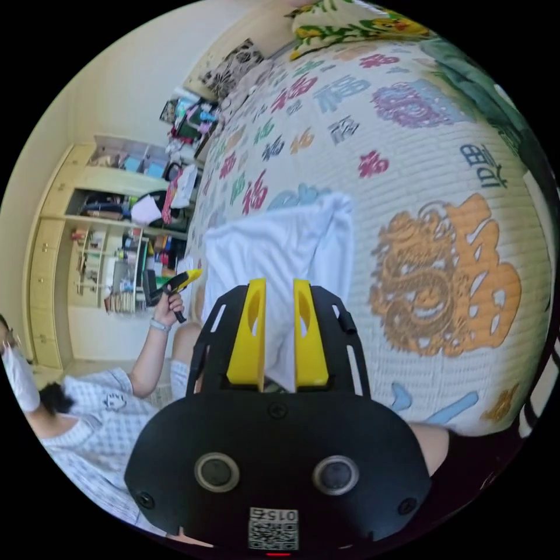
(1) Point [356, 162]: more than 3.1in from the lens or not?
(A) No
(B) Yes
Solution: (B)
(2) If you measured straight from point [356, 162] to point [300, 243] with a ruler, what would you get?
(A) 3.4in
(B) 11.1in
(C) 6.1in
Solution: (C)
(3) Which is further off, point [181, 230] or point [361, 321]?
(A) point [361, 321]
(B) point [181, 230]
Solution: (B)
